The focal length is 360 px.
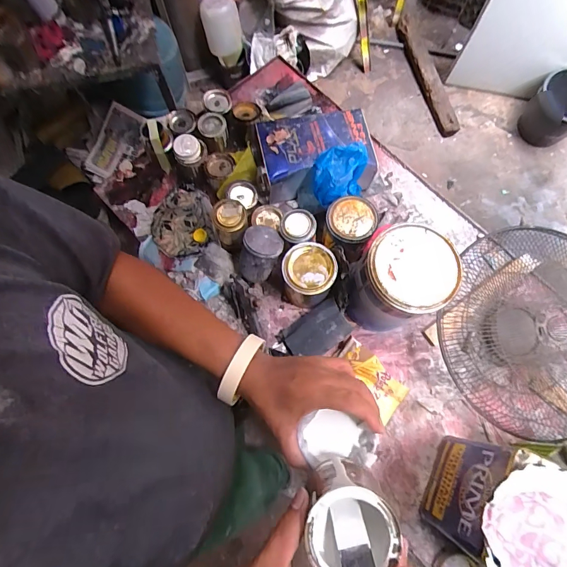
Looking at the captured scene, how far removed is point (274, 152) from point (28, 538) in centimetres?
72.5

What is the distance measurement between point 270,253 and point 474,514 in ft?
1.754

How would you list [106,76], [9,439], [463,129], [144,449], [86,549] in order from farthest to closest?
[463,129]
[106,76]
[144,449]
[86,549]
[9,439]

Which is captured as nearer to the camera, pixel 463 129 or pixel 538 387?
pixel 538 387

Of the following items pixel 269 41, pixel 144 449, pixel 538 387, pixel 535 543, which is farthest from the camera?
pixel 269 41

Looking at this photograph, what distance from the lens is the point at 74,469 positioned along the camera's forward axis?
27.5cm

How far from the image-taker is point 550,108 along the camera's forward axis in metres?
1.688

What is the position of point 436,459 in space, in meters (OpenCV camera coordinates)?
(0.305, 0.351, 0.722)

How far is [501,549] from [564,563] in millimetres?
79

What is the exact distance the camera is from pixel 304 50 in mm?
1679

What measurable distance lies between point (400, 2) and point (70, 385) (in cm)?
241.7

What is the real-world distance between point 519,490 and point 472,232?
575 millimetres

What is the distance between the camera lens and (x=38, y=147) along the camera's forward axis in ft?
4.400

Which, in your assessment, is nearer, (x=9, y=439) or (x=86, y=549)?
(x=9, y=439)

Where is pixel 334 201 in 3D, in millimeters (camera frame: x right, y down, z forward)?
(108, -173, 763)

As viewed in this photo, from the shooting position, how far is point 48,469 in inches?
10.11

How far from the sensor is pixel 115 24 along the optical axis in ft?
3.054

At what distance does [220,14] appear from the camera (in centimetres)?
142.0

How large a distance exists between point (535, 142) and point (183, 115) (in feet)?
5.828

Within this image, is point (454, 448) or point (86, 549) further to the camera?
point (454, 448)

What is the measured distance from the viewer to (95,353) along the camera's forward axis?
304 millimetres

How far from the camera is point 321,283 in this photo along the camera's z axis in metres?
0.697

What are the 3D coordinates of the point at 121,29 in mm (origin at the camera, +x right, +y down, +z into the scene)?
(-422, -660, 945)
